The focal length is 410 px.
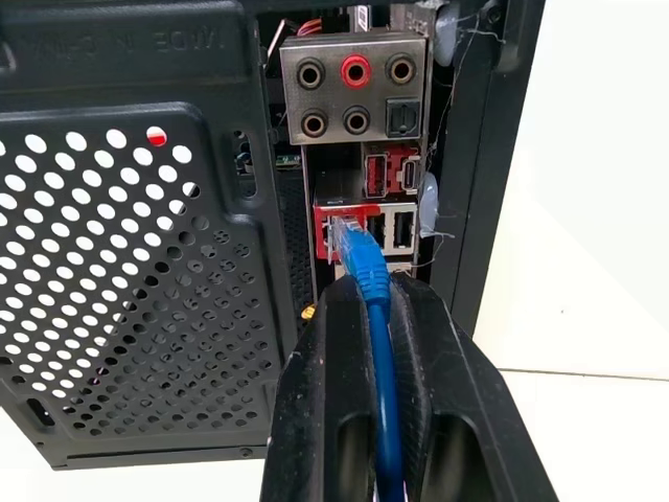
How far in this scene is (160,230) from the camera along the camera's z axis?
0.412 feet

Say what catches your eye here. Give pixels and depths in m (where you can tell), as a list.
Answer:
- red-framed port (337, 214): 0.132 m
- blue ethernet cable (368, 268)

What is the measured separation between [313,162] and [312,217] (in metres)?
0.018

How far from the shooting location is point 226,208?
12.4cm

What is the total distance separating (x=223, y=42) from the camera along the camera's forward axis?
9.8 centimetres

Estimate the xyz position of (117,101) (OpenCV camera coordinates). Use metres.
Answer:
(-0.054, -0.038, 0.104)

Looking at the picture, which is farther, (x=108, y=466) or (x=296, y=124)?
(x=108, y=466)

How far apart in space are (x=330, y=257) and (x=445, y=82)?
6.3 cm

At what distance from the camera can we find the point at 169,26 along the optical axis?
9.4cm

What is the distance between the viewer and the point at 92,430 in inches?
7.09

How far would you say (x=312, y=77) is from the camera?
10.7 centimetres

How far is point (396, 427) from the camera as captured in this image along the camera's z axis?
0.225ft

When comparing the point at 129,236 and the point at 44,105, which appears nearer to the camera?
the point at 44,105

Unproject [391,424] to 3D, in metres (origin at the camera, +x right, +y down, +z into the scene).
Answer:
(0.010, 0.029, 0.069)

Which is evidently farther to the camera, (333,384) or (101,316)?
(101,316)

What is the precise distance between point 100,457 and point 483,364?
19.6 centimetres

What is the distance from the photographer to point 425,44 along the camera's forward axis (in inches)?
4.13

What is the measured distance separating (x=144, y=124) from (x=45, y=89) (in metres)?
0.024
